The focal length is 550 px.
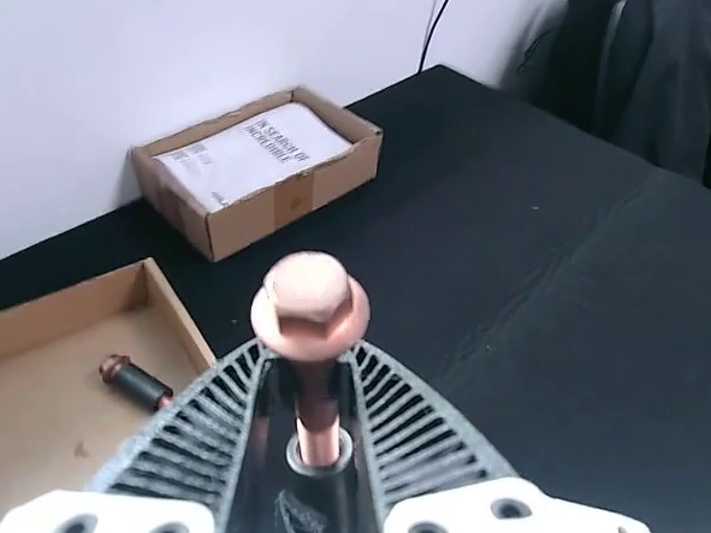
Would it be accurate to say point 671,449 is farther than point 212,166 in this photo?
No

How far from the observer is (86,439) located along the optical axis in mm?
352

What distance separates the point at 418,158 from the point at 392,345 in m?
0.223

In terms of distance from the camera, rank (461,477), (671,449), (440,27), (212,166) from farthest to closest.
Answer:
(440,27) → (212,166) → (671,449) → (461,477)

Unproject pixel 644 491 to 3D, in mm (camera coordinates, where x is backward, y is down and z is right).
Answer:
(-357, 145, 186)

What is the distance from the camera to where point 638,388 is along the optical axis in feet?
1.328

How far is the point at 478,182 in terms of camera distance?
1.754ft

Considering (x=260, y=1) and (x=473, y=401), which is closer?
(x=473, y=401)

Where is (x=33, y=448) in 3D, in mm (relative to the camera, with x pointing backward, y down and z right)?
(-347, 114, -203)

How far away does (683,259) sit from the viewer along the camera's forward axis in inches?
19.59

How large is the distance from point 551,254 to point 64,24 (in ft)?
1.384

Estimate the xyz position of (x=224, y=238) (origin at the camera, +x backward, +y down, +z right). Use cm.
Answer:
(-44.4, -2.3, -10.7)

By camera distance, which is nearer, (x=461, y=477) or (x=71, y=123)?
(x=461, y=477)

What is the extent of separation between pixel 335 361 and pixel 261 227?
1.212 ft

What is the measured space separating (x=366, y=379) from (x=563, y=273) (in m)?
0.399

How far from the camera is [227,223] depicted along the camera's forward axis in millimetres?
439

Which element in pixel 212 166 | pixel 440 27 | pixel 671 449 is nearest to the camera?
pixel 671 449

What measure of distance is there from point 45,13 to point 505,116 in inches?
17.60

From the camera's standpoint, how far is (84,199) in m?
0.489

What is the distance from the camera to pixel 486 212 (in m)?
0.509

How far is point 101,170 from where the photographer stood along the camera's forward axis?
484 millimetres

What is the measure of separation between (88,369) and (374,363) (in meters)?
0.329

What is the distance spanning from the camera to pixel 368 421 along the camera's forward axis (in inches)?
3.92
